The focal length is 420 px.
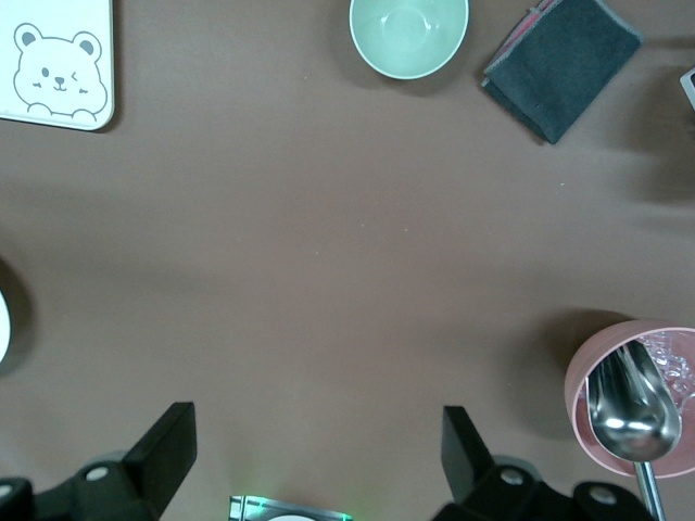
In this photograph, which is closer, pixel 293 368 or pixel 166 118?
pixel 166 118

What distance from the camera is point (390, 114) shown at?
0.498 m

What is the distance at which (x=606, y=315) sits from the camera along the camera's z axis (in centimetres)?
54.8

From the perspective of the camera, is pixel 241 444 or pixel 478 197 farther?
pixel 241 444

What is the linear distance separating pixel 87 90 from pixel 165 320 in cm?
30.9

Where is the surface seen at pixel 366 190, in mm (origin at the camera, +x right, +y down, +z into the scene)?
(20, -89, 524)

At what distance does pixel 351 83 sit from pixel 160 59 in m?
0.230

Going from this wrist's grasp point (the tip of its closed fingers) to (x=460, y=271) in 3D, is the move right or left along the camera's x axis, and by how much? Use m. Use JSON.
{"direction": "right", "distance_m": 0.154}

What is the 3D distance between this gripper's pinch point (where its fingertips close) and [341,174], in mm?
394

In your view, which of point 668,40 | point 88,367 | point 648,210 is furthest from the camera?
point 88,367

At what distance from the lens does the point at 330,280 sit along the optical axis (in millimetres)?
558

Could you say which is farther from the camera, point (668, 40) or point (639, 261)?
point (639, 261)

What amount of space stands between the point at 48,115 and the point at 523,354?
68.9 cm

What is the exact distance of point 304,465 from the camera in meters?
0.638

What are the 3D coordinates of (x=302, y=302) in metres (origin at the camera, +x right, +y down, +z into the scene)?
(-0.064, 0.054, 0.568)

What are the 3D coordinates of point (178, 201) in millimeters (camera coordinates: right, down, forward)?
(-222, -79, 541)

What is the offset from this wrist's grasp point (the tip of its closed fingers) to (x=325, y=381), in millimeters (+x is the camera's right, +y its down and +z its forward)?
(-25, 110, 434)

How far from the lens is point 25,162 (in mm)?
540

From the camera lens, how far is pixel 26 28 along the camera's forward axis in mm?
496

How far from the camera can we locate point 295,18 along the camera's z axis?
0.477m

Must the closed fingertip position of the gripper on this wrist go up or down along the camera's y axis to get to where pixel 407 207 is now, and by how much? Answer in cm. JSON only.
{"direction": "up", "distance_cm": 12.8}

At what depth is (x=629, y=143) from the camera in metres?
0.491

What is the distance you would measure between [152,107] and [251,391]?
0.402m

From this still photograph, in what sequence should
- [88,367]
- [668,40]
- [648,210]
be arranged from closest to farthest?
[668,40]
[648,210]
[88,367]

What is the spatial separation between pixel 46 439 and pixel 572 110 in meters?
0.877

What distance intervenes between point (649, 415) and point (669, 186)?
0.275m

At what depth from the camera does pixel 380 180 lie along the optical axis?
0.519m
